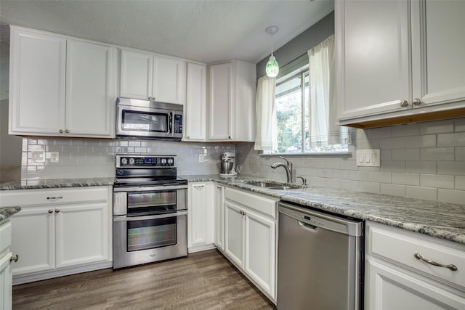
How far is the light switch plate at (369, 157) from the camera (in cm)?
159.1
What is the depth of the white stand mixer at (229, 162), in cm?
302.7
